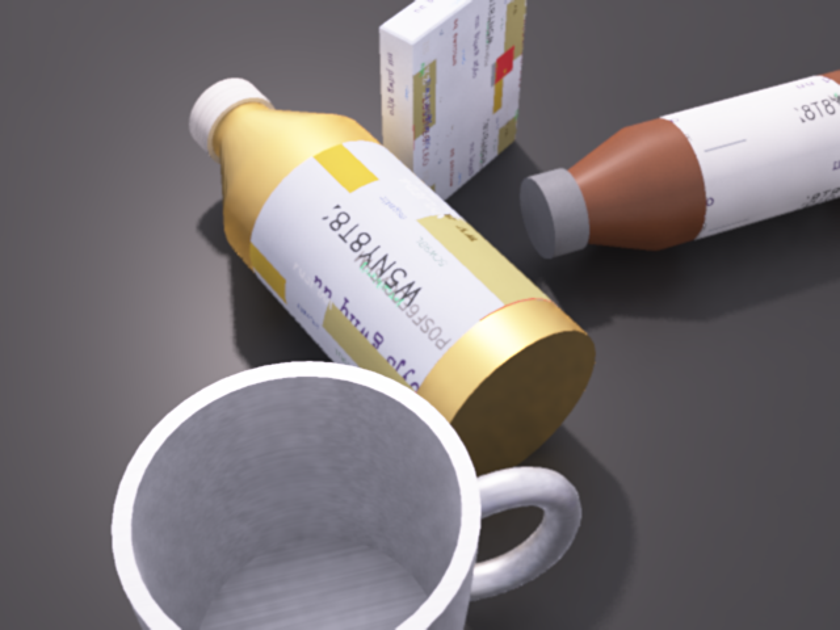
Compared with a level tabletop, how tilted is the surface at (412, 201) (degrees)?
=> 21 degrees
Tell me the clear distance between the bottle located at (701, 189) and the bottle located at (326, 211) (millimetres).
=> 29 mm
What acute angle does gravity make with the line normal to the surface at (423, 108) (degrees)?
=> 90 degrees
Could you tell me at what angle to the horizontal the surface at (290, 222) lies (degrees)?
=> 44 degrees
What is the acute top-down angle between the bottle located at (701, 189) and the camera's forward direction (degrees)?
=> 69 degrees
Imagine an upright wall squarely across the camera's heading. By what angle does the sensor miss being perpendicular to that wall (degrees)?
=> 40 degrees
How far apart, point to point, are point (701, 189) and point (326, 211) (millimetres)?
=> 135 mm
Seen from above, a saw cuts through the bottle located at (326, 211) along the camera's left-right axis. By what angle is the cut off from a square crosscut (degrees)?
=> 37 degrees
